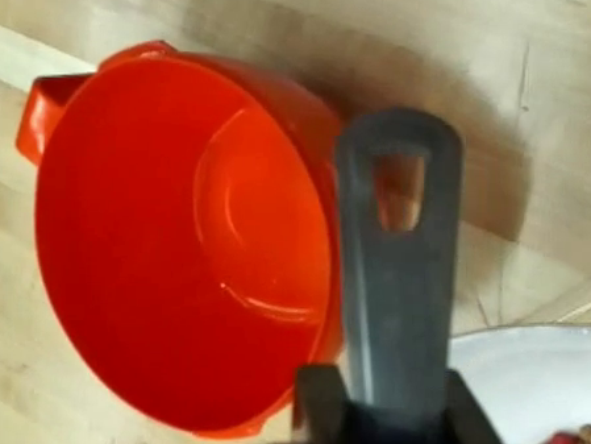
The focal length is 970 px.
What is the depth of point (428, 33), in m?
0.345
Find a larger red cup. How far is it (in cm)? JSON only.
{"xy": [175, 142], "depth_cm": 40.2}
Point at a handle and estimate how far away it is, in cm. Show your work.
Location: (398, 261)
Endpoints: (398, 108), (398, 431)
Span in pixels = 431 − 108 = 323 px
True span ≈ 4.9 cm
Distance = focal length × true span / span in pixels = 970 × 4.9 / 323 = 14.7 cm
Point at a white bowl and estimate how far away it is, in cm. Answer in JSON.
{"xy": [556, 377], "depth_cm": 22.9}
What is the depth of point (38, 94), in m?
0.374
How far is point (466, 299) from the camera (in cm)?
36.1
